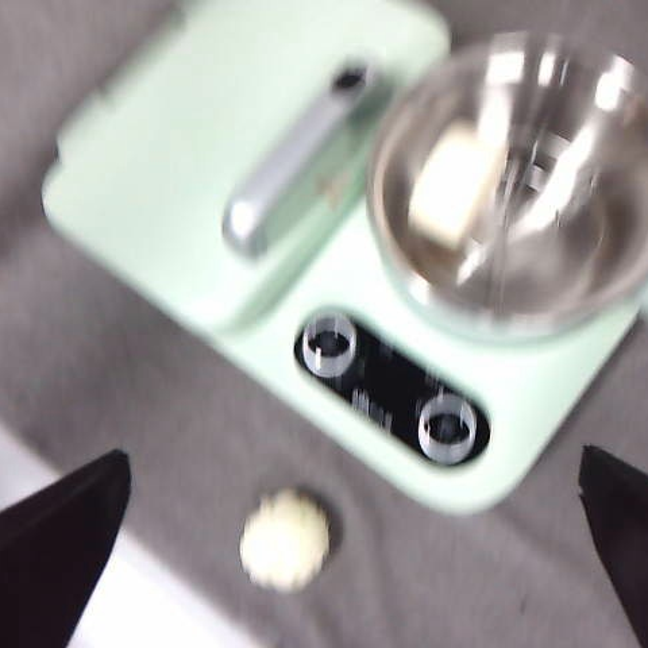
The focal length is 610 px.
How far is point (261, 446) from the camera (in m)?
0.431
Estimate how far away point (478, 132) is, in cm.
33.1
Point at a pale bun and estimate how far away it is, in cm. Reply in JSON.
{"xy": [285, 539], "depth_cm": 39.0}
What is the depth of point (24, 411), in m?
0.455
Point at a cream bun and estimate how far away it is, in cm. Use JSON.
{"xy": [458, 184], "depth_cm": 31.8}
